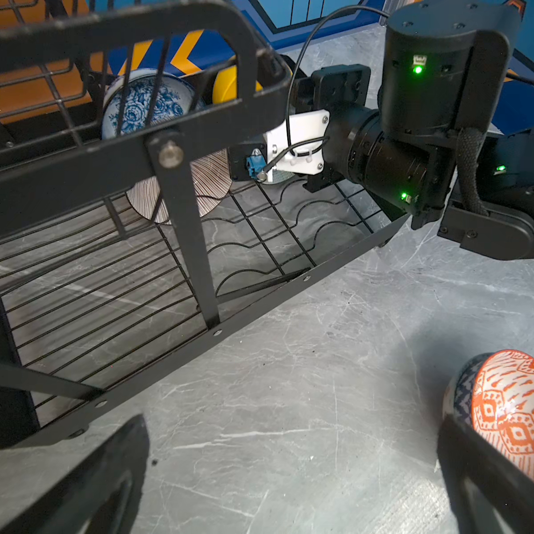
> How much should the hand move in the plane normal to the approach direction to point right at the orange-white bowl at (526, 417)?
The gripper should go 23.2 cm to the right and 17.5 cm down.
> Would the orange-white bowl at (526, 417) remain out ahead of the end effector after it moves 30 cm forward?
nope
